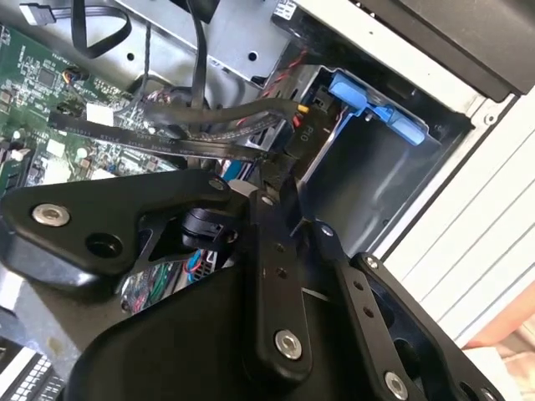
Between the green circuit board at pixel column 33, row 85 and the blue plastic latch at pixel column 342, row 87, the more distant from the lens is the green circuit board.
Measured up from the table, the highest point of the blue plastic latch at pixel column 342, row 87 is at 15.8 centimeters.
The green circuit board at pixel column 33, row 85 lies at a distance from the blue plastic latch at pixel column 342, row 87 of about 25.9 centimeters.
